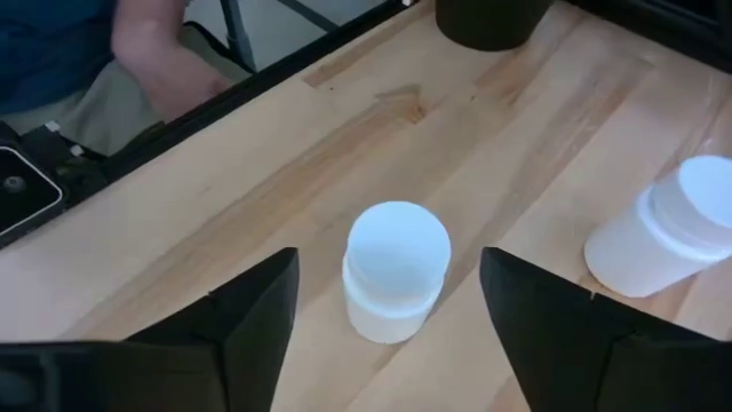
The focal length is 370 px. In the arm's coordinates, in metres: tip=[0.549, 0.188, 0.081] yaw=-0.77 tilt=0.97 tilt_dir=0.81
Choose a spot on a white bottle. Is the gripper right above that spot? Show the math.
White bottle: pixel (667, 239)
Going straight down, the gripper lands at: (396, 289)
Offset right in the picture ≈ 0.114 m
Offset up in the picture ≈ 0.029 m
Picture right, in the arm's axes = (cos(yaw), sin(yaw)) = (cos(-0.77), sin(-0.77)) = (0.718, -0.696)
Picture up, in the arm's axes = (-sin(yaw), cos(yaw)) = (0.696, 0.718)
Move = offset right × picture right + offset up × picture up = 0.114 × (0.718, -0.696) + 0.029 × (0.696, 0.718) = (0.102, -0.059) m
Goal = tip + move = (0.549, 0.188) + (0.102, -0.059) = (0.651, 0.129) m
Length of the move = √(0.102² + (-0.059)²) = 0.118 m
Lined up (within 0.02 m)? 0.118 ≥ 0.02, so no
